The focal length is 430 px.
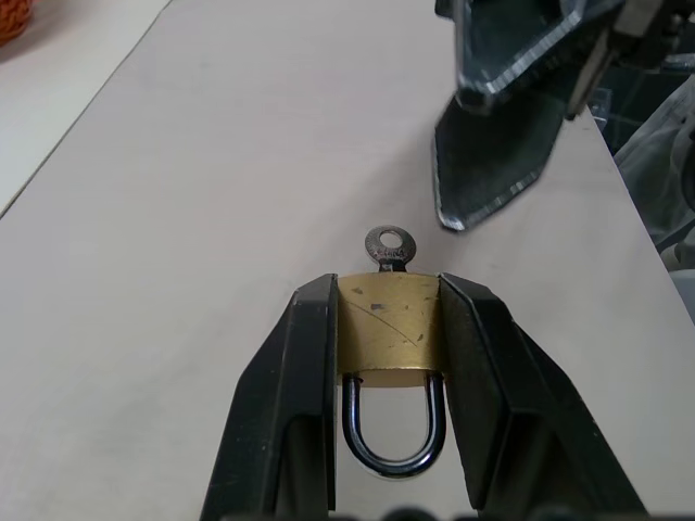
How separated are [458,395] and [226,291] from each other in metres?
0.158

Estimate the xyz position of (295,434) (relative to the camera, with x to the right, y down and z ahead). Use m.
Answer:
(-0.007, 0.024, 0.060)

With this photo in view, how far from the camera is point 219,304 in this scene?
0.689ft

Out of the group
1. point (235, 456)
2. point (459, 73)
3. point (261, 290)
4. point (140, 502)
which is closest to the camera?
point (235, 456)

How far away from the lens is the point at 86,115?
0.991 feet

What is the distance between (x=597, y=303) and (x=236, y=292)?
186mm

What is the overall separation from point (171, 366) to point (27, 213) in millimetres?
140

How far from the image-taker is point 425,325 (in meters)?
0.090

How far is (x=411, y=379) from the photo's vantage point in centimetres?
9.2

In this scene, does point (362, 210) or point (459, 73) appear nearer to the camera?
point (459, 73)

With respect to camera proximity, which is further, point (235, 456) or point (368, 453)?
point (368, 453)

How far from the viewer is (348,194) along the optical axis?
0.850 feet

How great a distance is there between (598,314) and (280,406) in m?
0.209

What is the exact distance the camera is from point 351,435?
8.2 cm

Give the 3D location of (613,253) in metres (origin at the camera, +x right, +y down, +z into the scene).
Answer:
(0.149, -0.005, 0.240)

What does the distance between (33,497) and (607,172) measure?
341mm

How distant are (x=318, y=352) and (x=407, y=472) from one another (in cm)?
3.1

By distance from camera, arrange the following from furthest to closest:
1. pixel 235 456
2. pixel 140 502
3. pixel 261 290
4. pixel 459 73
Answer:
1. pixel 261 290
2. pixel 140 502
3. pixel 459 73
4. pixel 235 456

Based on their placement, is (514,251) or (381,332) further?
(514,251)

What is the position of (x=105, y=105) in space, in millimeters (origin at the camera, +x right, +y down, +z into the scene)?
(-176, -114, 309)

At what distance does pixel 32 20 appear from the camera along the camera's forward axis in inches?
15.31

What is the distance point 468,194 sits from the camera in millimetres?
101

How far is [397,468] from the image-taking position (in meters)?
0.079
